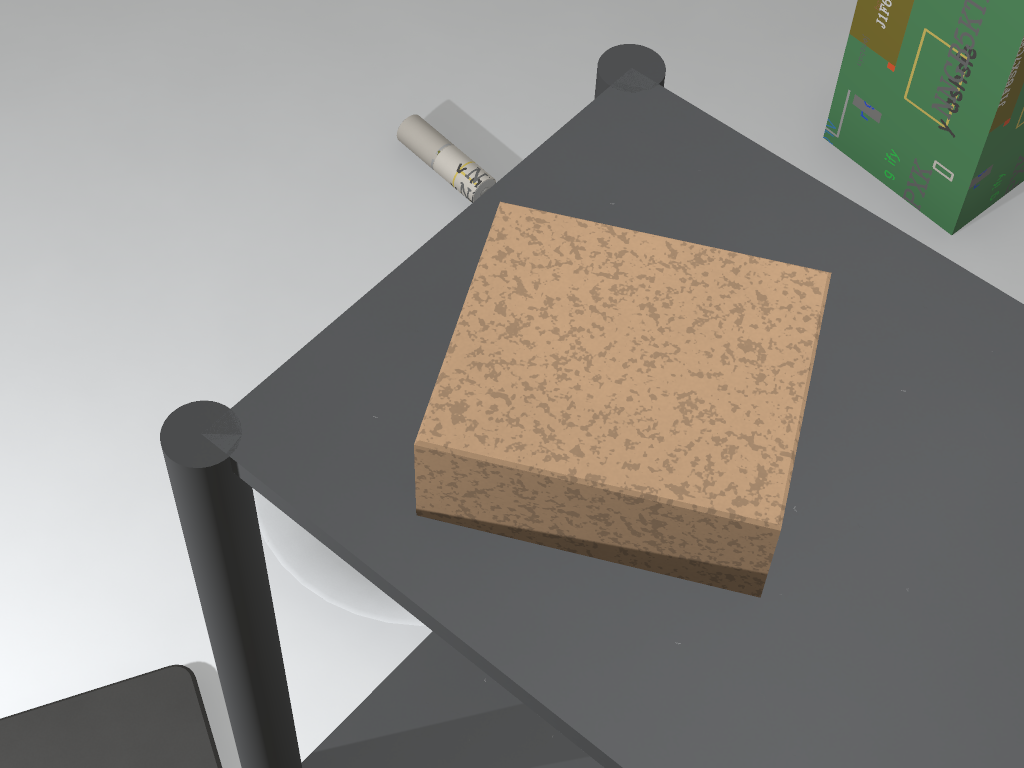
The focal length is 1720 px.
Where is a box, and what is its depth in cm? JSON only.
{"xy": [623, 398], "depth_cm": 35.4}
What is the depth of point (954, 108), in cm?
90.3
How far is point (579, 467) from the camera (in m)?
0.344
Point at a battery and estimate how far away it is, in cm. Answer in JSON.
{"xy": [444, 158], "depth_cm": 96.1}
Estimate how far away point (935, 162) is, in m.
0.937
